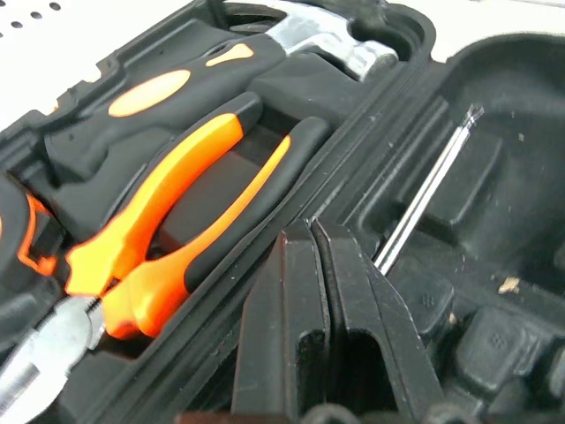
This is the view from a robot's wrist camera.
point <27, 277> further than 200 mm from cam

no

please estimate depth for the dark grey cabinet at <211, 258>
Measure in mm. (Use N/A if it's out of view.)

N/A

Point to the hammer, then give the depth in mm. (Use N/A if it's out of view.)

<331, 40>, 162 mm

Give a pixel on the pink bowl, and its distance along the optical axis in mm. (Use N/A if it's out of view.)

N/A

